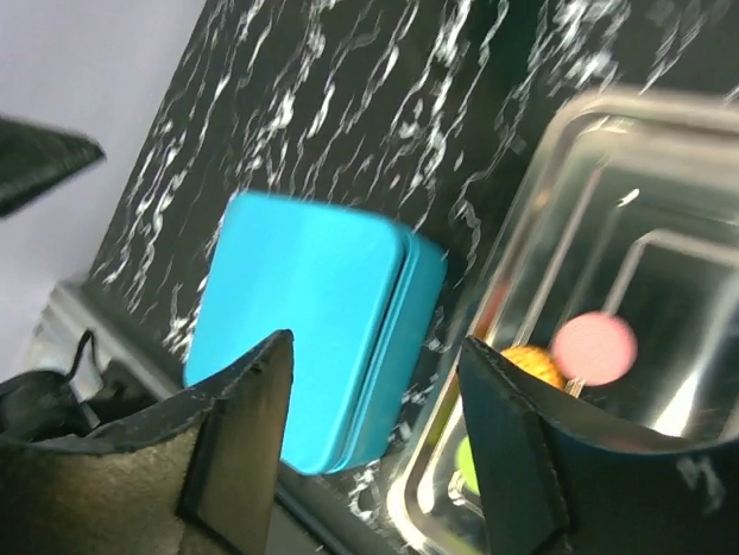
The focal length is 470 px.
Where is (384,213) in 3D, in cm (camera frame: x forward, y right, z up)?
(40.8, 1.3, 5.6)

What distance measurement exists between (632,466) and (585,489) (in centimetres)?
1.3

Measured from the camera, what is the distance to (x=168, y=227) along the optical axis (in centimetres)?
56.8

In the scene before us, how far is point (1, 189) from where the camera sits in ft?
0.82

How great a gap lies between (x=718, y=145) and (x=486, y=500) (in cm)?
29.3

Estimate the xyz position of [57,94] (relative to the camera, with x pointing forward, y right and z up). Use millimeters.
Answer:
(590, -393, 230)

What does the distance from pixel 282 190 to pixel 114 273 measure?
0.949ft

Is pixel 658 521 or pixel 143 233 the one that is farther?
pixel 143 233

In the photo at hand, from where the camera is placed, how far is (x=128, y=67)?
63.7cm

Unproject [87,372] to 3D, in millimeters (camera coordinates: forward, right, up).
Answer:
(595, -362, -122)

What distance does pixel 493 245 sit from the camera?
350 millimetres

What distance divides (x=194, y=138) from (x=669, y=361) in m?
0.55

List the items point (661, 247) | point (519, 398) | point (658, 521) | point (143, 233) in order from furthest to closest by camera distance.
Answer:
point (143, 233) → point (661, 247) → point (519, 398) → point (658, 521)

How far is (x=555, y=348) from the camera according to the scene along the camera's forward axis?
30.9 cm

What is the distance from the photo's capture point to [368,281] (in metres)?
0.32

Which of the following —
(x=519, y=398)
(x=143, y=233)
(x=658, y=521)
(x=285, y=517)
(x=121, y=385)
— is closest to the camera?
(x=658, y=521)

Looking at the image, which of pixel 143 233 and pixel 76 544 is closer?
pixel 76 544

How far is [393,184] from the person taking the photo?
40.9 centimetres

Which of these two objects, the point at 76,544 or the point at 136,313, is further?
the point at 136,313

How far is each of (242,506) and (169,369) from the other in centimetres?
46.1

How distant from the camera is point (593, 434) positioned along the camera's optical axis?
71 mm

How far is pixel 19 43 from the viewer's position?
0.55m

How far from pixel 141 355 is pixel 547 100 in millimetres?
502
